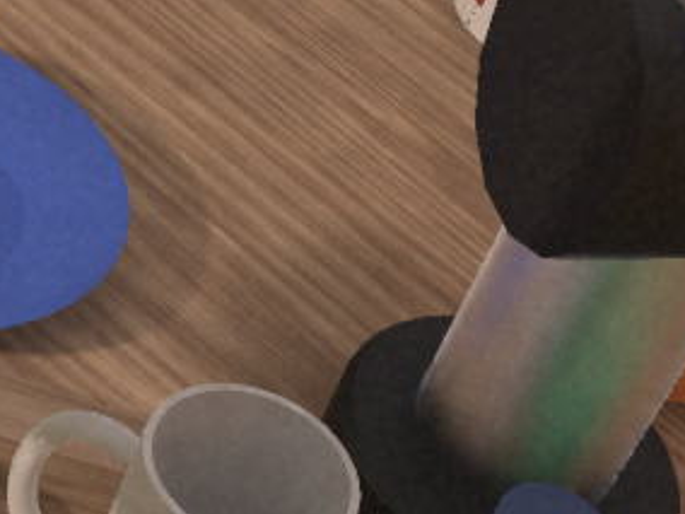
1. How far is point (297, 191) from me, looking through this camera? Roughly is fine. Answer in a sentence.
The distance between the lens and point (297, 191) is 1.05 metres.
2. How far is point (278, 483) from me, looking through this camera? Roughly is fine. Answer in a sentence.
The distance between the lens and point (278, 483) is 0.81 metres.
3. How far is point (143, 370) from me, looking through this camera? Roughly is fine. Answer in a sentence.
The distance between the lens and point (143, 370) is 0.94 metres.
